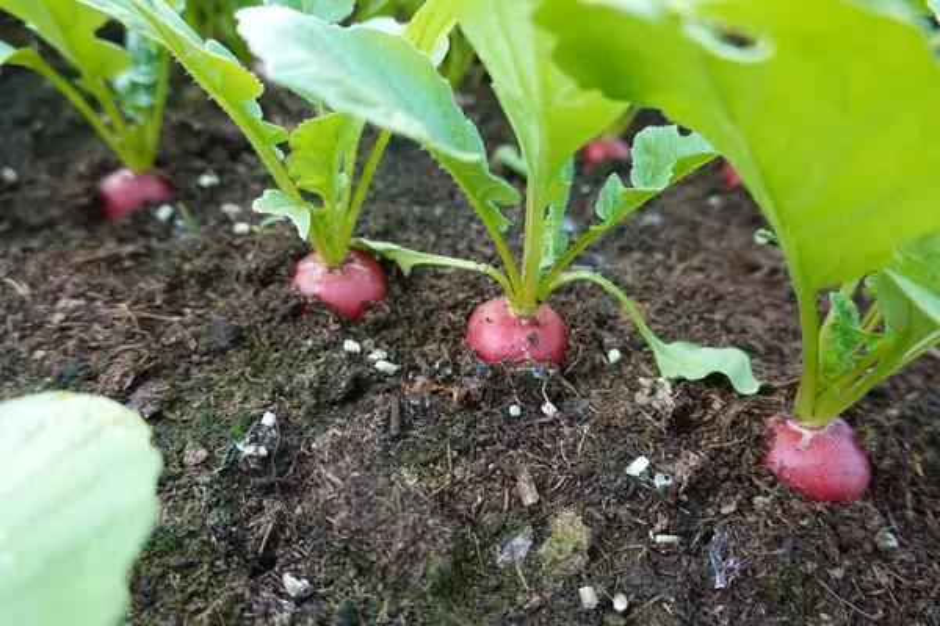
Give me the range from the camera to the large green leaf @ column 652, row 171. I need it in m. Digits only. 0.362
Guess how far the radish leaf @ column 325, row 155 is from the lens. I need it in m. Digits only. 0.360
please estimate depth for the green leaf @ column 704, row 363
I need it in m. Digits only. 0.364
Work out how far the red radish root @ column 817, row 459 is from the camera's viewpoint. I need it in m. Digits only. 0.350
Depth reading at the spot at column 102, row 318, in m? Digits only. 0.395
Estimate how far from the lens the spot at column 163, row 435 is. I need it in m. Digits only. 0.357
